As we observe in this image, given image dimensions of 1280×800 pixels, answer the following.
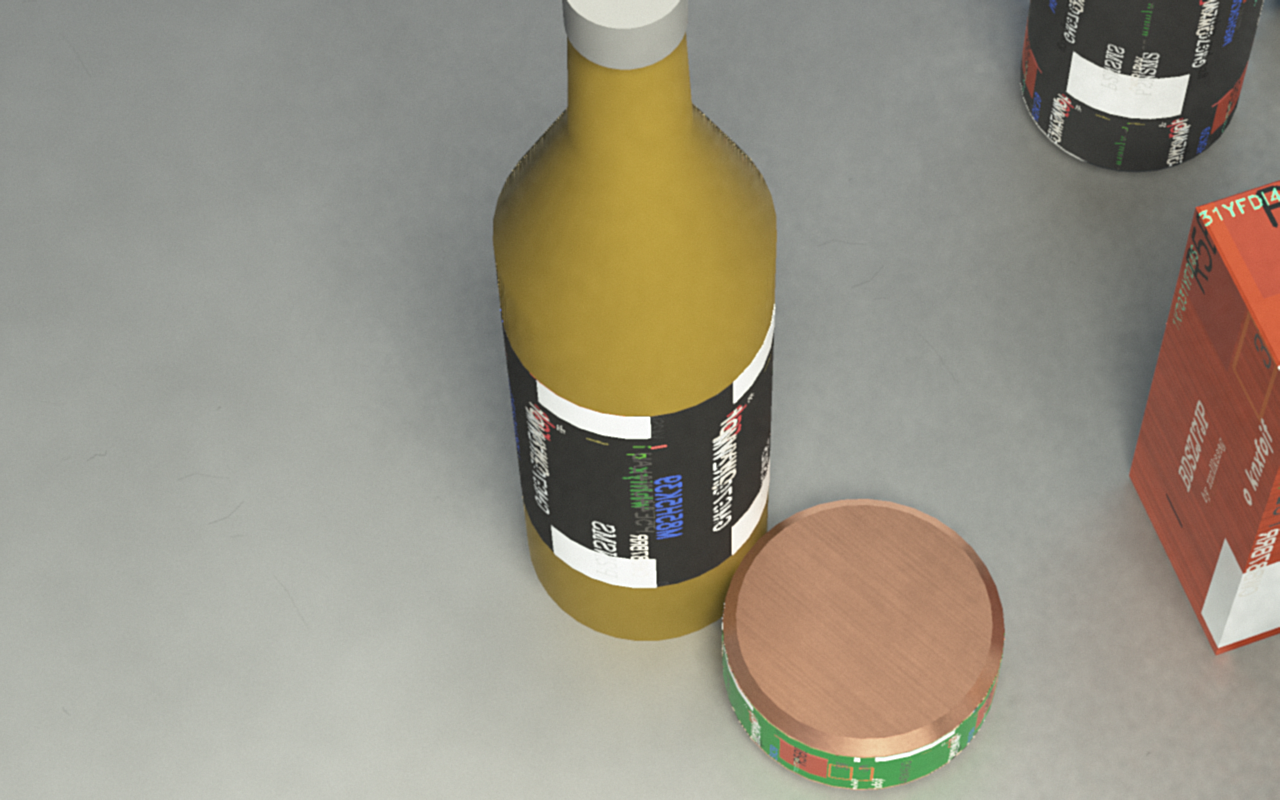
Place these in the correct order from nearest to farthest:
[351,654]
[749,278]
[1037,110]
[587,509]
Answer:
[749,278]
[587,509]
[351,654]
[1037,110]

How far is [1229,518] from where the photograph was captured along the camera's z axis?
3.128 feet

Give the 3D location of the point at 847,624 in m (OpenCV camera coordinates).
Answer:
(0.062, 0.067, 0.980)

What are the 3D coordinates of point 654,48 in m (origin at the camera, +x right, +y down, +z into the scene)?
(0.003, -0.083, 0.773)

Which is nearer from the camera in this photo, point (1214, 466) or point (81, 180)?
point (1214, 466)

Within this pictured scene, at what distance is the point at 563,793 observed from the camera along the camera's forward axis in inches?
39.14

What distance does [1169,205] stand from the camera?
1.088 m

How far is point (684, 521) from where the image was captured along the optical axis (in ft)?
3.105

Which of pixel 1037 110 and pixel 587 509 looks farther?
pixel 1037 110

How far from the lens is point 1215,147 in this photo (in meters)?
1.098

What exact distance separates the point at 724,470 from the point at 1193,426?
0.142m

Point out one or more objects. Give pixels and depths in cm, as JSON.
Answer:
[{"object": "bottle", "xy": [638, 333], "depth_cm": 84.9}]

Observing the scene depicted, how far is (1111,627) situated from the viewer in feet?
3.334

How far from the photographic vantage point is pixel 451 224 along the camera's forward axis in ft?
3.577

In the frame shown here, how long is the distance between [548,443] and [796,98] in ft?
0.774

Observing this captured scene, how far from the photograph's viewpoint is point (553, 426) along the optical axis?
90.8 cm

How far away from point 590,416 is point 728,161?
0.288 feet

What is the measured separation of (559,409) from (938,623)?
6.08 inches
